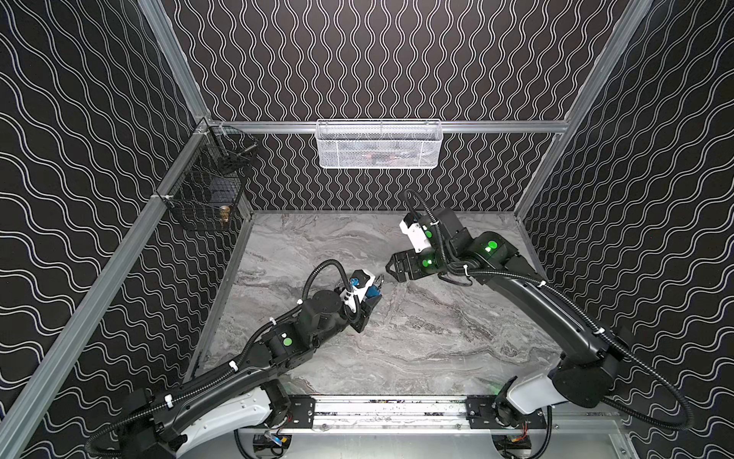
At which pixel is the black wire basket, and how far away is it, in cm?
(202, 195), 94.2 cm
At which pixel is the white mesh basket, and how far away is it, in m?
(420, 150), 0.883 m
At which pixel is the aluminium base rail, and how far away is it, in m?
(332, 414), 0.767 m
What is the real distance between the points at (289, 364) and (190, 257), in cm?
56.1
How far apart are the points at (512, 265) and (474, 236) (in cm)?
70.4
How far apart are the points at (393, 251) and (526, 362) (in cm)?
55.4
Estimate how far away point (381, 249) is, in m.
1.102
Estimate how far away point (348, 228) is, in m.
1.176
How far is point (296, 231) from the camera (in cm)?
116.1
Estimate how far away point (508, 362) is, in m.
0.846
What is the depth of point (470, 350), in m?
0.865
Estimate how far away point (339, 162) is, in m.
0.918
